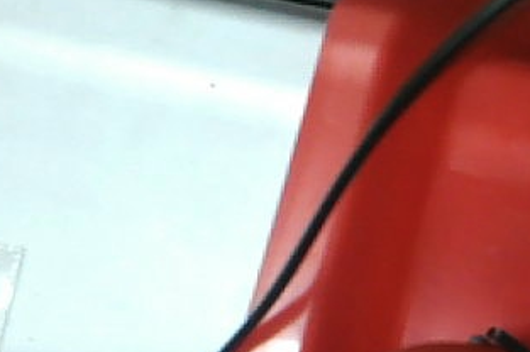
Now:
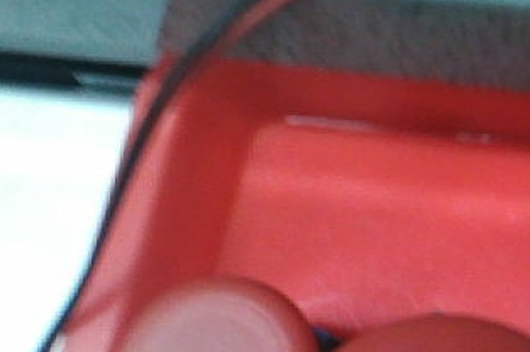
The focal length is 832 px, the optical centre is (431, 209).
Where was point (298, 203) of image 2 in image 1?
[521, 172]
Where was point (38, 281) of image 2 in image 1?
[183, 247]
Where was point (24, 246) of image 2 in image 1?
[165, 198]
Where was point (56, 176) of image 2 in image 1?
[204, 108]
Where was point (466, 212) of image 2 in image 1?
out of view
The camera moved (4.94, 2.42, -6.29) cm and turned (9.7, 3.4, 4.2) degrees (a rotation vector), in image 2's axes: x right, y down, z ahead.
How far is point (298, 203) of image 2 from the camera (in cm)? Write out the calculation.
In image 1: (521, 172)
Lens distortion: small
Without the rotation = (521, 172) rotated by (-9.7, -3.4, -4.2) degrees = (474, 308)
Shift in x = 474 - 298 = 176 px
Pixels from centre = 474 - 431 = 43 px
Depth = (focal length × move right - pixels from centre × move ahead) / shift = (832 × 4.94 - 43 × (-6.29)) / 176 = (4110.08 - (-270.47)) / 176 = 4380.55 / 176 = 24.9 cm
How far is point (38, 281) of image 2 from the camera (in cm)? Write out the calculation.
In image 1: (183, 247)
Lens distortion: small
Without the rotation = (183, 247) rotated by (-9.7, -3.4, -4.2) degrees = (130, 414)
Shift in y = 414 - 281 = 133 px
Pixels from centre = 414 - 209 = 205 px
Depth = (focal length × move down - pixels from centre × move ahead) / shift = (832 × 2.42 - 205 × (-6.29)) / 133 = (2013.44 - (-1289.45)) / 133 = 3302.89 / 133 = 24.8 cm
